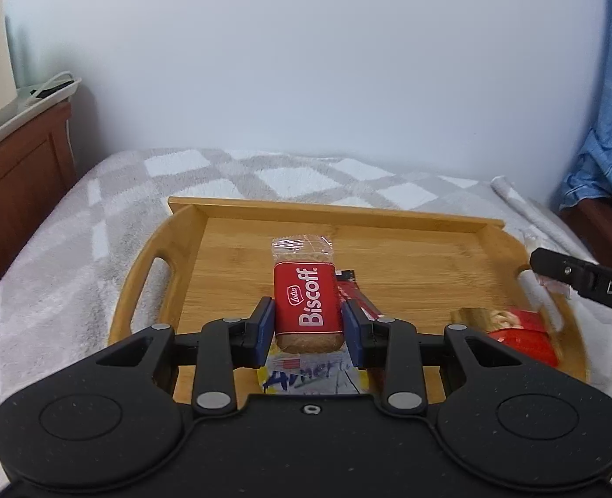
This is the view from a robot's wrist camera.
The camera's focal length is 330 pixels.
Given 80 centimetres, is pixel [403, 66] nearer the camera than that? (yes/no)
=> Yes.
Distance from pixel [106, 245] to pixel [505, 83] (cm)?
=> 62.3 centimetres.
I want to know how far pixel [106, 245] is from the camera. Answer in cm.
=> 28.3 centimetres.
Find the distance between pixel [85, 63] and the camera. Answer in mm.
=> 392 millimetres.
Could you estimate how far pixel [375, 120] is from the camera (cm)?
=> 49.1 centimetres.
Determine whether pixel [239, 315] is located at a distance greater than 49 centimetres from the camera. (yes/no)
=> No.
